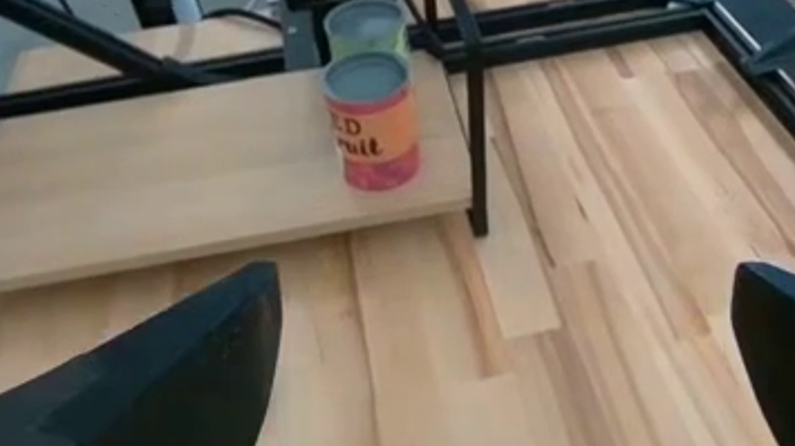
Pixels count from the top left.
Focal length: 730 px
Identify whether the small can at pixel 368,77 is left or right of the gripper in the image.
left
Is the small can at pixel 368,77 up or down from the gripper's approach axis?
down
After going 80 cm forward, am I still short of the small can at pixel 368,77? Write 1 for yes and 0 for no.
0
